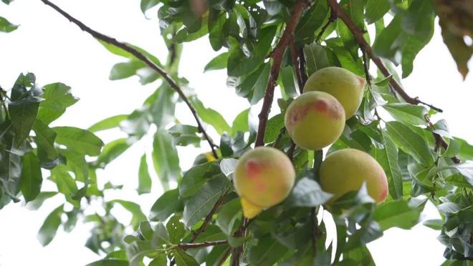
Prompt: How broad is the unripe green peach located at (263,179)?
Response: roughly 6.0 cm

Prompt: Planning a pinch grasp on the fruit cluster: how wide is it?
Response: roughly 15.2 cm

